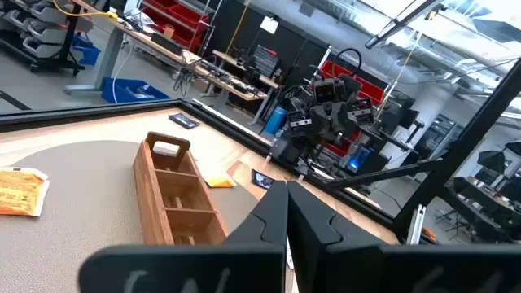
The alignment correction needed for the brown wooden tray at (181, 220) in the gripper's own frame is 0.102 m to the left and 0.122 m down.
The gap between the jaw tips and the orange packet at (24, 182) is about 0.319 m.
Along the gripper's pointing direction, the brown wooden tray at (181, 220) lies ahead of the fingertips by 0.156 m.
